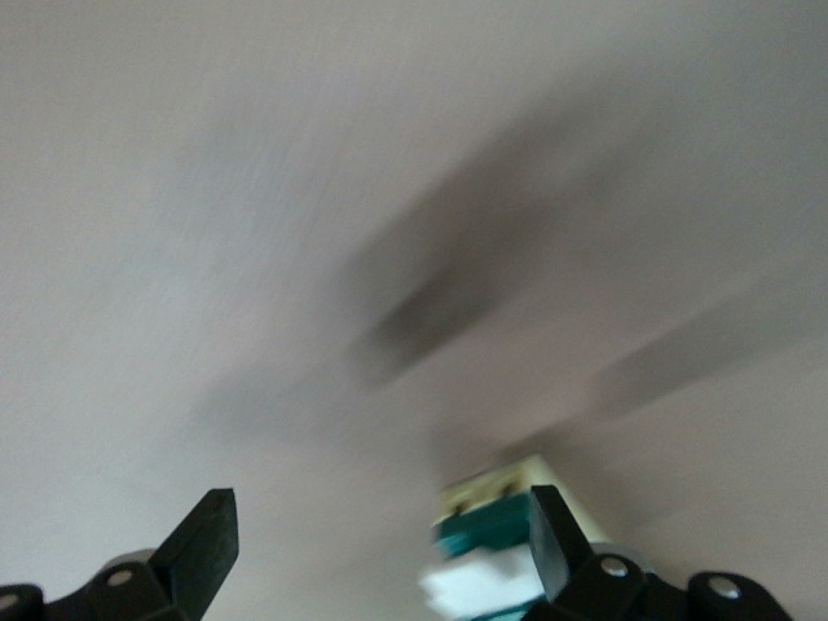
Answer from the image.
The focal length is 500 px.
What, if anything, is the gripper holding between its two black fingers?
Nothing
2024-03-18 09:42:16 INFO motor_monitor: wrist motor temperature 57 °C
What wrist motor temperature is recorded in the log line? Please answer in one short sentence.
The recorded wrist motor temperature is 57 °C.
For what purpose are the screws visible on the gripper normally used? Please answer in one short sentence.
They are normally used to fasten parts together.
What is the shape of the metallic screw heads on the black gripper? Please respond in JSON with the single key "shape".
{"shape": "round"}
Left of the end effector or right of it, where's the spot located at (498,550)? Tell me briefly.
Confirmed: right.
